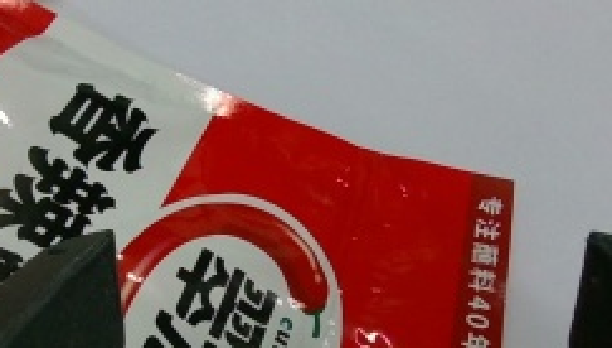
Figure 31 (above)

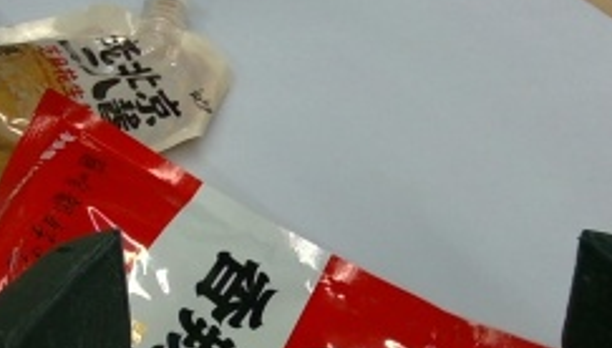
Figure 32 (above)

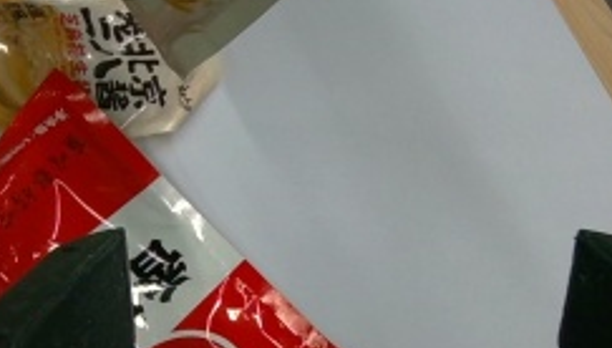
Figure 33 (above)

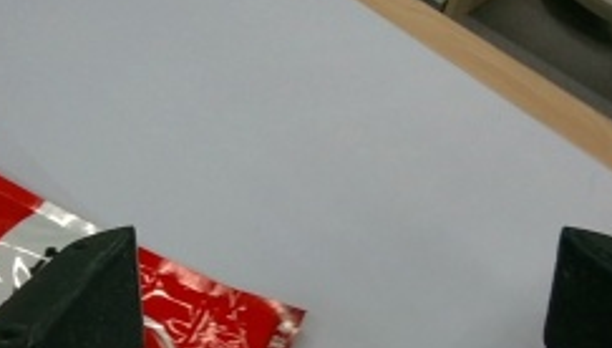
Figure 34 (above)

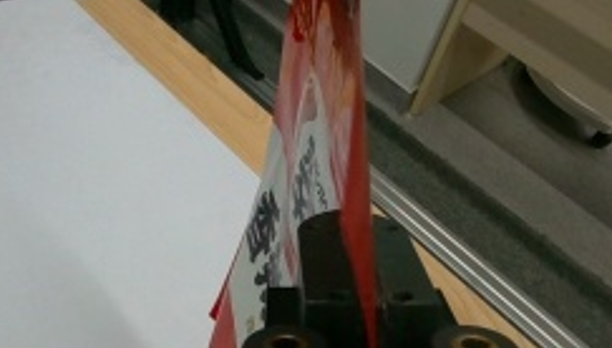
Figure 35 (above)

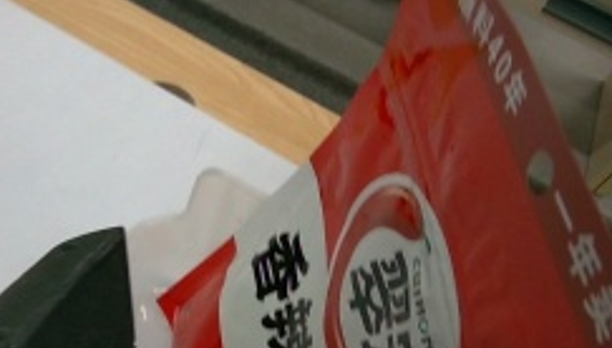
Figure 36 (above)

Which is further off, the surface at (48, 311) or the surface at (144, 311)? I'd go with the surface at (144, 311).
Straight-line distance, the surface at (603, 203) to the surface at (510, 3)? That's roughly 56.0 cm.
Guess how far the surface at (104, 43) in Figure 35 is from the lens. I'd estimate 60.6 cm.
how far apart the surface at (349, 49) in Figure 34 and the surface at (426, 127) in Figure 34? About 9.8 cm.
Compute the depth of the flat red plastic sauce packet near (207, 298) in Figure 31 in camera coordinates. The flat red plastic sauce packet near (207, 298) in Figure 31 sits about 14.0 cm away.
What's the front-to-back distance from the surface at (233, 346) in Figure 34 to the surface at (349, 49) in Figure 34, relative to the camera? Around 18.8 cm, I think.
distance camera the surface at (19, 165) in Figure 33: It's 22.9 cm away.
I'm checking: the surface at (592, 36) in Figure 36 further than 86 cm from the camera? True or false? true
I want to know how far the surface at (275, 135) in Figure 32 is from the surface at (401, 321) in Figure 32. Around 10.1 cm.
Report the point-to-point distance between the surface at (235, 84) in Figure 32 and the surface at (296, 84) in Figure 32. Looks like 3.0 cm.
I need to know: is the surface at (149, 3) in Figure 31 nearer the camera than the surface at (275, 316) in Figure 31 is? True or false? false
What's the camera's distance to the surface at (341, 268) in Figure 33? It's 28.7 cm away.
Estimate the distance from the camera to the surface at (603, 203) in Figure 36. Close to 140.2 cm.
